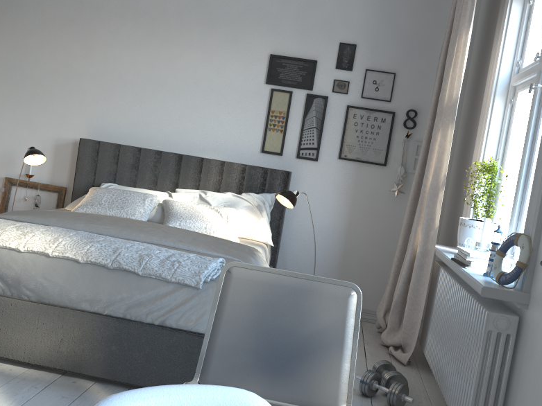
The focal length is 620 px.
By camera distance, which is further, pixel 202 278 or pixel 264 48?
pixel 264 48

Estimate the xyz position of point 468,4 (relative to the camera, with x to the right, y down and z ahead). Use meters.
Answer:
(1.14, -1.15, 3.56)

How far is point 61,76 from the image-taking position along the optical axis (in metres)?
4.95

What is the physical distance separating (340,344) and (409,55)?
11.0 feet

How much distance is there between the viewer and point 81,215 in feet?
11.9

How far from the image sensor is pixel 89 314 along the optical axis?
2.72 metres

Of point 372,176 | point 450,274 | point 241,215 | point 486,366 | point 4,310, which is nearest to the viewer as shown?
point 486,366

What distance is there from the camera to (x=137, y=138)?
16.1 ft

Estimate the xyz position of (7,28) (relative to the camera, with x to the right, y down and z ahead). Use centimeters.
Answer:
(-215, -143, 498)

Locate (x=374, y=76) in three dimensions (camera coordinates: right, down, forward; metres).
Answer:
(0.78, -0.96, 4.66)

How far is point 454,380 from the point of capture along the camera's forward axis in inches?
112

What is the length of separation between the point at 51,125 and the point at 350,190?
247cm

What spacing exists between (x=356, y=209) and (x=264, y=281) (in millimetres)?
3016

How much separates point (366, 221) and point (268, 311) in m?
3.04

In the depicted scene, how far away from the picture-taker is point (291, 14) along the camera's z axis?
186 inches

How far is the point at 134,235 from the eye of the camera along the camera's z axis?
3.46 meters

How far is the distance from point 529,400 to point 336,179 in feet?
8.77

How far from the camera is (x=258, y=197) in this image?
14.9 ft

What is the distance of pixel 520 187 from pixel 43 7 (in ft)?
12.8

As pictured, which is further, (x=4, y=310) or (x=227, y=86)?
(x=227, y=86)

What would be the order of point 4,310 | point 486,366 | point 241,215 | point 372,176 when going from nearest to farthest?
point 486,366 → point 4,310 → point 241,215 → point 372,176

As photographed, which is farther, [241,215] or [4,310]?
[241,215]

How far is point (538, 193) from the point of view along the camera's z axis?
246 centimetres
